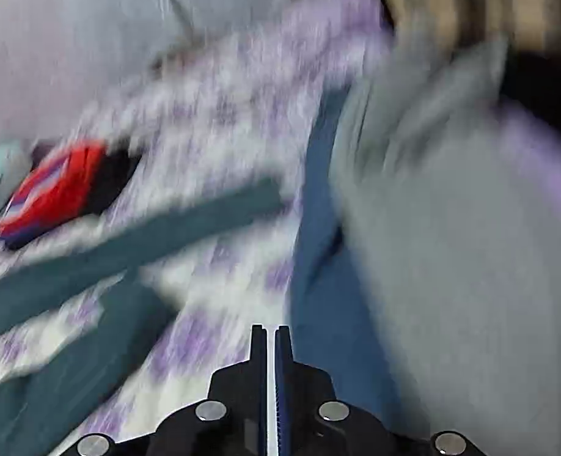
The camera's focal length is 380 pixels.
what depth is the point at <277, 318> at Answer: 26.0 cm
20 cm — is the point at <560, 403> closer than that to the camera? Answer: yes
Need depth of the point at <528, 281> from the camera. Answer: 17.3 cm
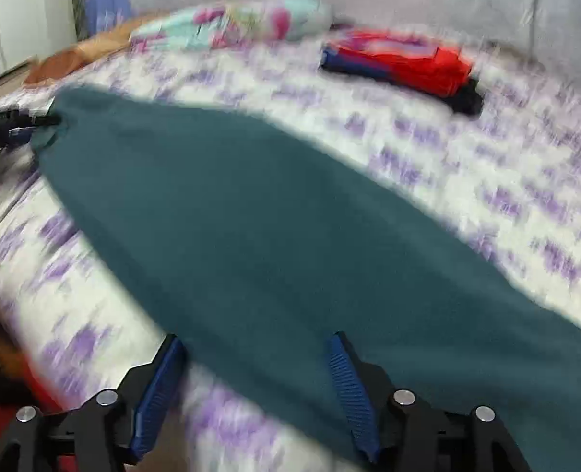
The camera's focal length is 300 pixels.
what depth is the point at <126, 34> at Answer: 69.5 cm
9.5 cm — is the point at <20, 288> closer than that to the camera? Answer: no
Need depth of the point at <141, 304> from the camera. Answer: 12.8 cm
